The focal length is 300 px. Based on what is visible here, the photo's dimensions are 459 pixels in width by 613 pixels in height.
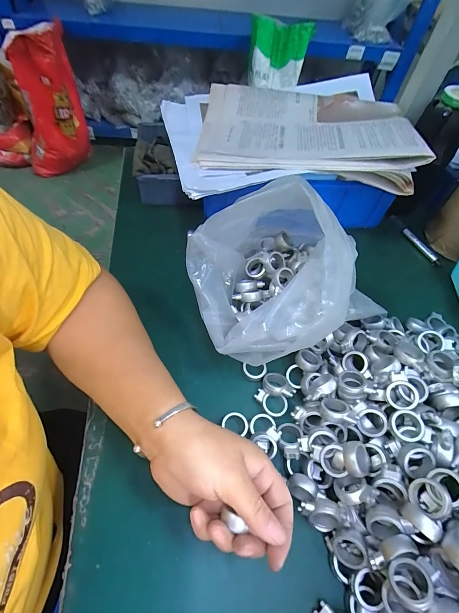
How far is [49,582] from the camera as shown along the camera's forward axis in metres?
0.305

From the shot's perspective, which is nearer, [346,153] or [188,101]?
[346,153]

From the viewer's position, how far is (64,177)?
1.928 m

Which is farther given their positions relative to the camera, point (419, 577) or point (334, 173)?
point (334, 173)

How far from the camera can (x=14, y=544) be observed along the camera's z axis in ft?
0.670

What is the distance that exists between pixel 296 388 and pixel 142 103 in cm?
260.9

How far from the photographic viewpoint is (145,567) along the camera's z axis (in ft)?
0.777

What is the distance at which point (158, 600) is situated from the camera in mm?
227

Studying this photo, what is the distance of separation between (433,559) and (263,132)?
18.23 inches

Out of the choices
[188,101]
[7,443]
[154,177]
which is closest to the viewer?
[7,443]

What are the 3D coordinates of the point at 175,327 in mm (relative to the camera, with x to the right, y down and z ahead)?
(-64, 24, 360)

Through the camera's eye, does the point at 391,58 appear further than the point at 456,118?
Yes

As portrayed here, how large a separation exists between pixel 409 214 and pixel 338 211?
6.46 inches

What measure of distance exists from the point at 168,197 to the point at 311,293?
290 mm

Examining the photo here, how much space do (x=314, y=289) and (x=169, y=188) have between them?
0.279 m

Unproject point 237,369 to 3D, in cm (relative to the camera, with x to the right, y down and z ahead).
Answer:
(0.8, 6.9, 33.1)

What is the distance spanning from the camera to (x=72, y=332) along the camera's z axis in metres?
0.266

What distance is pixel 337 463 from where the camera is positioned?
26.5 cm

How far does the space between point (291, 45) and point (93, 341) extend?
56.29 inches

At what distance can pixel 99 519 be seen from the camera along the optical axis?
24.8 cm

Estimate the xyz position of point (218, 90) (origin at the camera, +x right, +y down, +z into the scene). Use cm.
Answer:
(-1.7, -32.9, 46.4)

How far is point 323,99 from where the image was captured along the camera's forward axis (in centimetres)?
45.0

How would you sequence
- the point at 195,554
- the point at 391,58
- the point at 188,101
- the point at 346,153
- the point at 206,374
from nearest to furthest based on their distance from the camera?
the point at 195,554 < the point at 206,374 < the point at 346,153 < the point at 188,101 < the point at 391,58
